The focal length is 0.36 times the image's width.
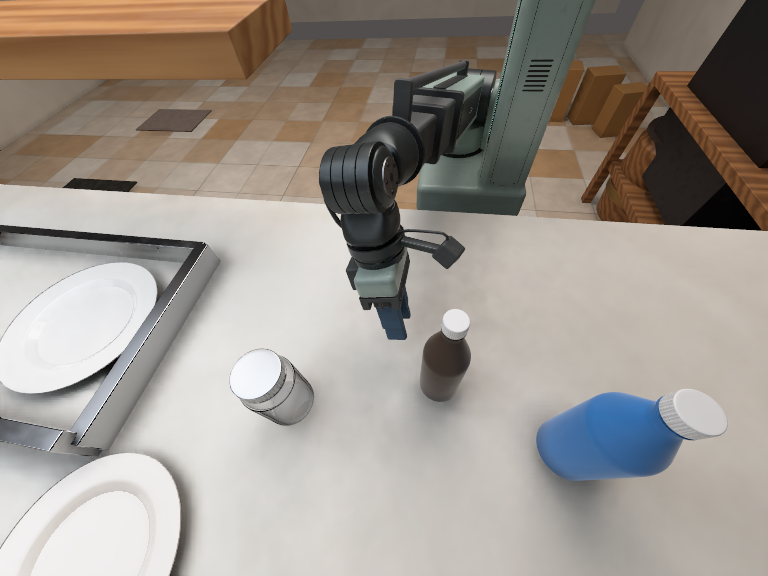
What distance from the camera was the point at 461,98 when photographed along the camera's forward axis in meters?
0.488

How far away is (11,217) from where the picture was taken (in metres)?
0.740

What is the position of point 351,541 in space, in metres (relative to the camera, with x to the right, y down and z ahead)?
(-0.038, 0.298, 0.351)

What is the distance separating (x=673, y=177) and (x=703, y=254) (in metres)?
1.123

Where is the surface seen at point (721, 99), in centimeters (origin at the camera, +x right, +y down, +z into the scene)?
(126.4, -70.6, 111.7)

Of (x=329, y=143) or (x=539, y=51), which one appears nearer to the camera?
(x=539, y=51)

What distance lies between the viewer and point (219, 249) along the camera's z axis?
2.077 ft

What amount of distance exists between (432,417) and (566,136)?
276.8 cm

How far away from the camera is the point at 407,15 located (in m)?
4.198

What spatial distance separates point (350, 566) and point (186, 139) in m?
3.405

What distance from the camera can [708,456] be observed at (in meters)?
0.376

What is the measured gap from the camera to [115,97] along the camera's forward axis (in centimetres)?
334.5

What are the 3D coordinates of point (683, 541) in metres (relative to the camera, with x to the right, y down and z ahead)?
(0.335, 0.283, 0.333)

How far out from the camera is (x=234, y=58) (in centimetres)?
36.3

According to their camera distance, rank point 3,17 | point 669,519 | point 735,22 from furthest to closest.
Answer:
point 735,22
point 3,17
point 669,519

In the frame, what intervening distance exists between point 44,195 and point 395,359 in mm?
1026

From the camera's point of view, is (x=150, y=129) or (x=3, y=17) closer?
(x=3, y=17)

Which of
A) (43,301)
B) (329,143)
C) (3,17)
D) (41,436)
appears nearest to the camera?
(41,436)

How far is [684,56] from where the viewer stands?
7.826 ft

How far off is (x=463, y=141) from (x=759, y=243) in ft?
2.075

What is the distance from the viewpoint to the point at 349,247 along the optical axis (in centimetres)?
34.4

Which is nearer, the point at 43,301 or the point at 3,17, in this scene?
the point at 3,17

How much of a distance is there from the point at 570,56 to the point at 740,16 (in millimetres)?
1247
